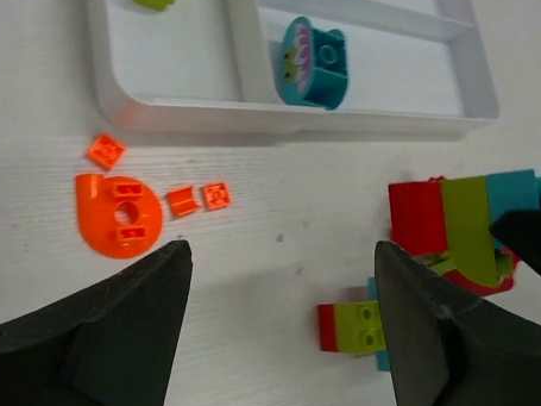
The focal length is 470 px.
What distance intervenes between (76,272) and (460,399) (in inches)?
8.78

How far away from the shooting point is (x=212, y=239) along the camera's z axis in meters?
0.294

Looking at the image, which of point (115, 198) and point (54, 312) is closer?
point (54, 312)

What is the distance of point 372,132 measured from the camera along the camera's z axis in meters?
0.384

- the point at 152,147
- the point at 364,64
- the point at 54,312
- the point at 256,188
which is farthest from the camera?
the point at 364,64

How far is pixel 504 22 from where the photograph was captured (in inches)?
21.55

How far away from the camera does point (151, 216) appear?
10.75 inches

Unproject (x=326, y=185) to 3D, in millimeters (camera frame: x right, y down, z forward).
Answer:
(43, -13, 350)

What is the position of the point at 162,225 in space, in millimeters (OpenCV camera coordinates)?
(-63, 13, 280)

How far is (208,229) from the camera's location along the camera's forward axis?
0.295 metres

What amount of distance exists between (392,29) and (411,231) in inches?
11.06

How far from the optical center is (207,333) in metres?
0.280

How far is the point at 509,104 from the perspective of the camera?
51.2 cm

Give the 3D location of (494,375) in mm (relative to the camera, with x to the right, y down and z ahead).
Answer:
(30, 23, 61)

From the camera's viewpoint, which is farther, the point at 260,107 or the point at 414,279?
the point at 260,107

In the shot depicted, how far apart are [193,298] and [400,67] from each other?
0.283 meters

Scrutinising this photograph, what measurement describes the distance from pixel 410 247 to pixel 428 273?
99 millimetres

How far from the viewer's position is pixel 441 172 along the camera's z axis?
42.2 centimetres

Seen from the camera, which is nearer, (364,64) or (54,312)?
(54,312)

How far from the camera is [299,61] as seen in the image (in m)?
0.318

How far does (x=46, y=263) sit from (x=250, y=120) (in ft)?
0.462

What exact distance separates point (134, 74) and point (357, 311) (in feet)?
0.661

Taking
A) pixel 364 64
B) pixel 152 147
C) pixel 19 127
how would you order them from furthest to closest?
pixel 364 64 → pixel 152 147 → pixel 19 127
